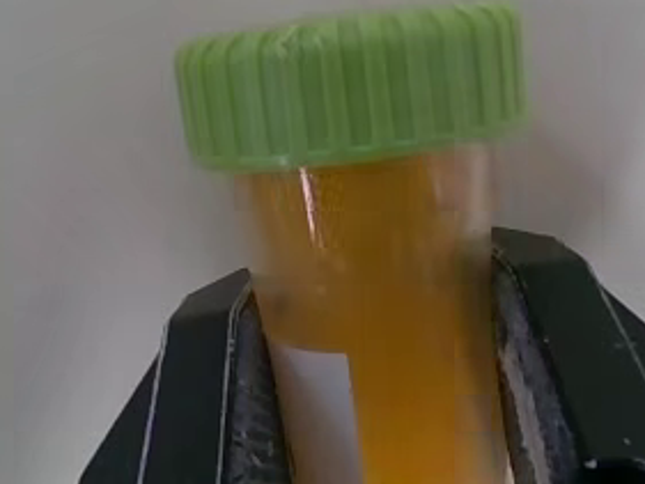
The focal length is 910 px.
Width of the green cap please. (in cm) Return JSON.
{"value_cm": 1.3}
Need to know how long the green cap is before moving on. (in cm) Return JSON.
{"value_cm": 3.2}
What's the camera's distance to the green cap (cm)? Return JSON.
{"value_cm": 7.7}
